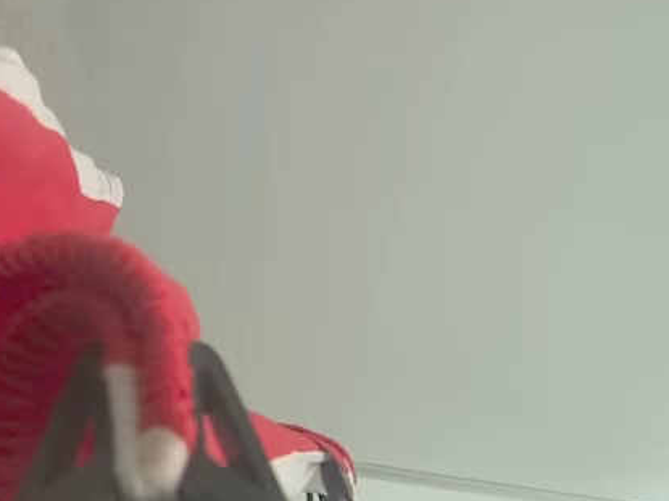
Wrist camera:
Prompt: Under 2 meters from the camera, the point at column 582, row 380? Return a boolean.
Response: true

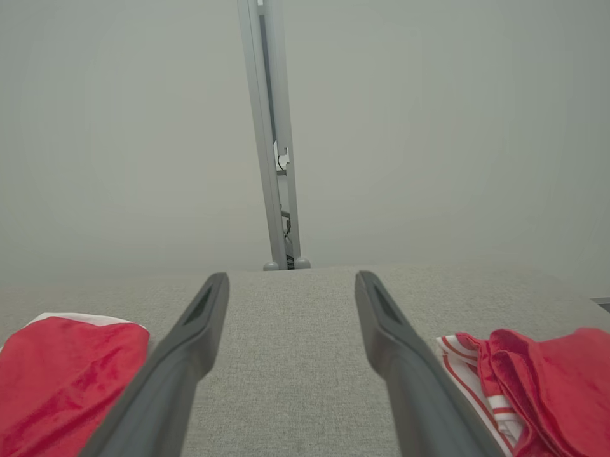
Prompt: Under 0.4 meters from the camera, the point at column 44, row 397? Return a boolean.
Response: true

